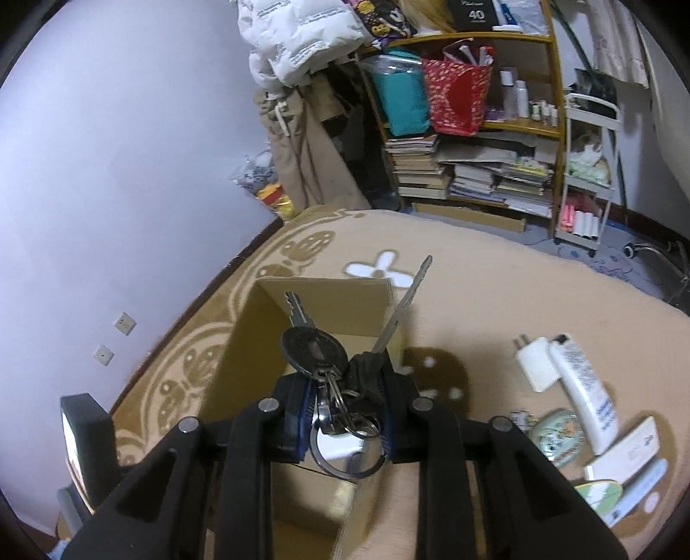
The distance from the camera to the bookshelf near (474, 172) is 84 cm.
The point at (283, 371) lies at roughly 31 cm from the camera.
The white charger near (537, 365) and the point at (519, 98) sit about 91 cm from each other.
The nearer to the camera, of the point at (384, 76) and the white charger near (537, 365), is the white charger near (537, 365).
